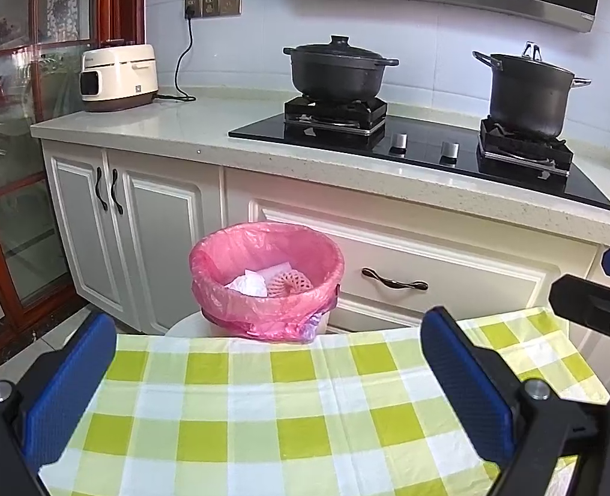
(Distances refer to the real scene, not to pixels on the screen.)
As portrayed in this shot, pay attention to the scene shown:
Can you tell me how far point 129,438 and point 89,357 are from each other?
34.9 centimetres

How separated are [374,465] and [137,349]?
34.7 cm

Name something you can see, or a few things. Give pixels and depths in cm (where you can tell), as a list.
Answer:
- bin run white cabinets (144, 227): 90.8 cm
- low lidded pot (340, 69): 73.4 cm
- taller stockpot (531, 95): 60.6 cm
- green-and-white checked cloth (263, 439): 38.0 cm
- trash bin (266, 279)
- cream rice cooker (119, 76): 100.3 cm

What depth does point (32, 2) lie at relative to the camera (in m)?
0.835

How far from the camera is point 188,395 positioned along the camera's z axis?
16.61 inches

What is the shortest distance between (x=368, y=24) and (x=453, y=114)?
0.378m

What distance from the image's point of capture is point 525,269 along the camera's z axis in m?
0.578

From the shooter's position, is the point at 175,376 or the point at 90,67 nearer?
the point at 175,376

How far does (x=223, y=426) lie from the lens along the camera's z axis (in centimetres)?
38.9

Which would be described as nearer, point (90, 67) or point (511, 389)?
point (511, 389)

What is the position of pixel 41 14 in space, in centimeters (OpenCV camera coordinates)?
(-96.2, -84.6, 90.1)

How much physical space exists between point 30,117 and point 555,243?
1605 mm

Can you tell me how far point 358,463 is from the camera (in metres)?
0.357

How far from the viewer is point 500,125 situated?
26.78 inches

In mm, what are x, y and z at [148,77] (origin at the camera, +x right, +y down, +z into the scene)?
(-535, -582, 1099)

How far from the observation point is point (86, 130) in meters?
0.820

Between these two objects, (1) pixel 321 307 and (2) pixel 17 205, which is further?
(2) pixel 17 205

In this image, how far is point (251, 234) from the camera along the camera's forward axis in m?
0.687
